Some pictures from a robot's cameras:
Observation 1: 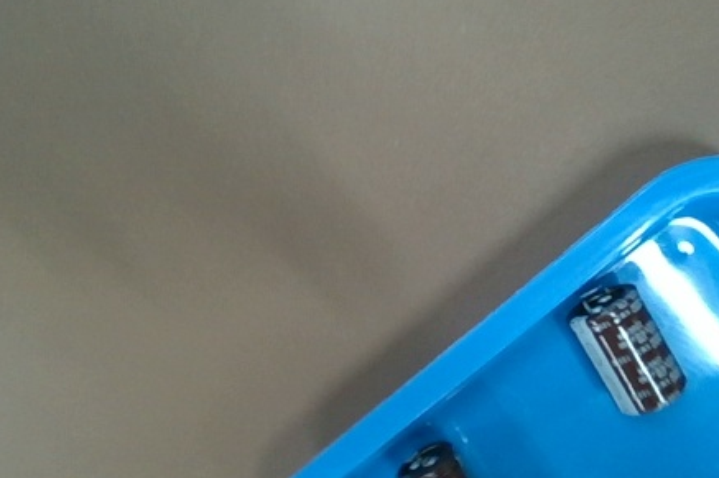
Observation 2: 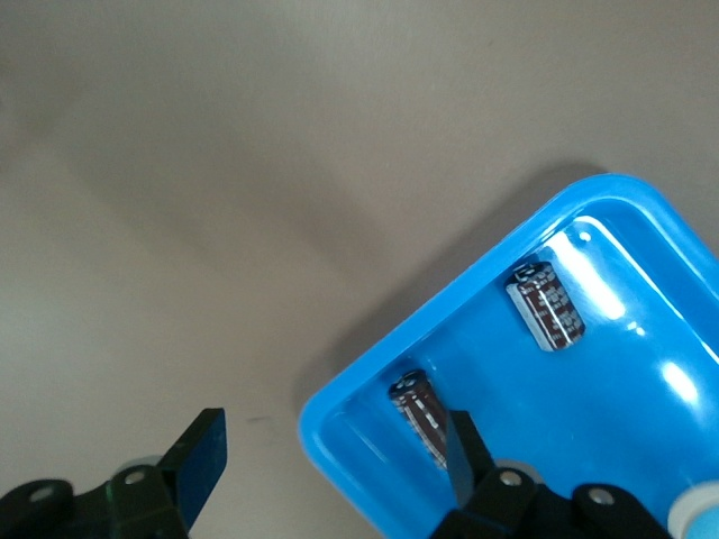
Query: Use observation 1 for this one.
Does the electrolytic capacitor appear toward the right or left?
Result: Right.
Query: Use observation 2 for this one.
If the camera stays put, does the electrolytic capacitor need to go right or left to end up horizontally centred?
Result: Left.
